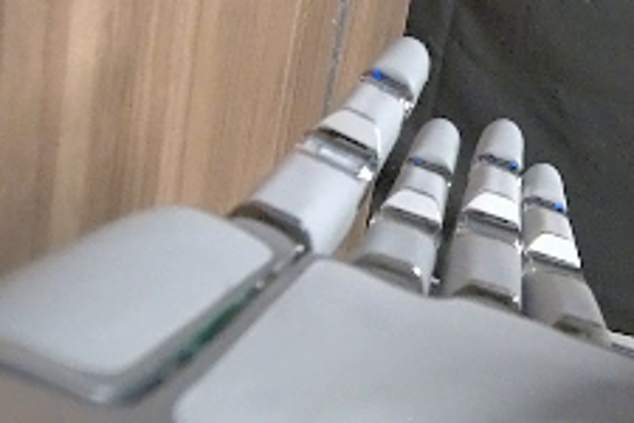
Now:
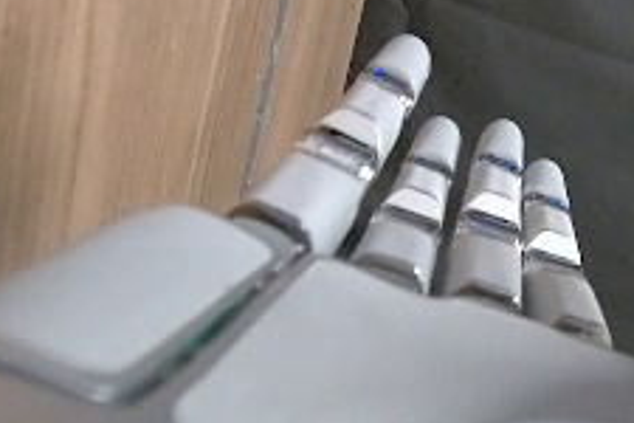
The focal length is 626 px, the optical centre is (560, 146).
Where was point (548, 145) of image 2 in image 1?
[599, 101]
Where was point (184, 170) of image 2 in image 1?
[276, 102]
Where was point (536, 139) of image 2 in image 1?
[589, 94]
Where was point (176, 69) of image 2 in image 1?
out of view
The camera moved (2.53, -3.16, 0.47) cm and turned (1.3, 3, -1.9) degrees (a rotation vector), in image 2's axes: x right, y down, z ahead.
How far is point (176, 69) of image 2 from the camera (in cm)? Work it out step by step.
Same point in image 1: out of view, so can't triangulate
Depth ≈ 29.1 cm
